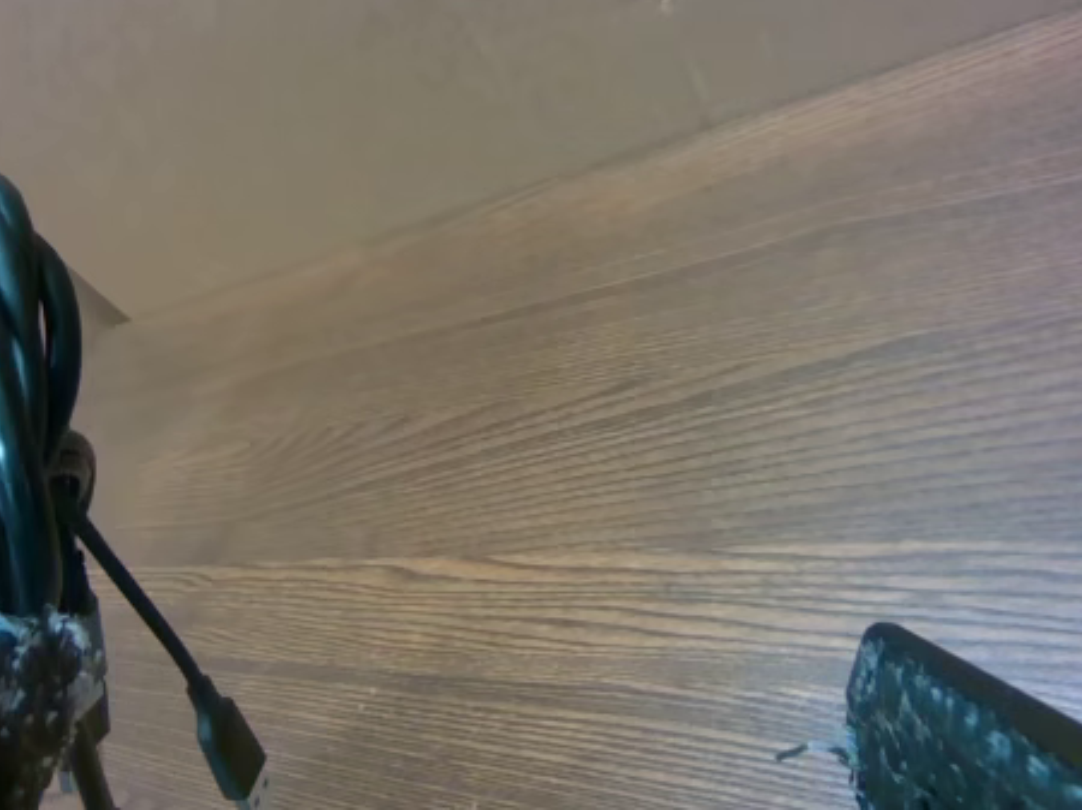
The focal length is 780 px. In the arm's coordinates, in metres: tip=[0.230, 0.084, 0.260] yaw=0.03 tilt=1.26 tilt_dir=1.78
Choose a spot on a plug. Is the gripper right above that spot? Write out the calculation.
Plug: pixel (232, 748)
Spot straight below the gripper: below the image
Error right in the image ≈ -0.121 m
Error up in the image ≈ 0.034 m
Image right, in the arm's axes = (cos(yaw), sin(yaw)) = (cos(0.03), sin(0.03)) = (1.000, 0.030)
Image up, in the arm's axes = (-sin(yaw), cos(yaw)) = (-0.030, 1.000)
Move = error right × image right + error up × image up = -0.121 × (1.000, 0.030) + 0.034 × (-0.030, 1.000) = (-0.122, 0.030) m
New position = tip + move = (0.230, 0.084) + (-0.122, 0.030) = (0.108, 0.114) m
Length of the move = √((-0.122)² + 0.030²) = 0.126 m
Lined up (within 0.02 m)? 0.126 ≥ 0.02, so no
